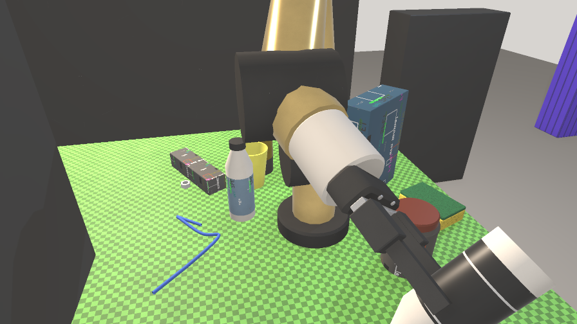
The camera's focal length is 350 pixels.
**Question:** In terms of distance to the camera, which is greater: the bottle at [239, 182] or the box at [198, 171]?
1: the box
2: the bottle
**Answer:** 1

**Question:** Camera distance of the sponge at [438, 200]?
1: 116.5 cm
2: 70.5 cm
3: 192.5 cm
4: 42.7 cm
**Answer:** 2

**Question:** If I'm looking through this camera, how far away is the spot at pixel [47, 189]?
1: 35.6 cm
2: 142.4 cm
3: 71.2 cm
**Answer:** 1

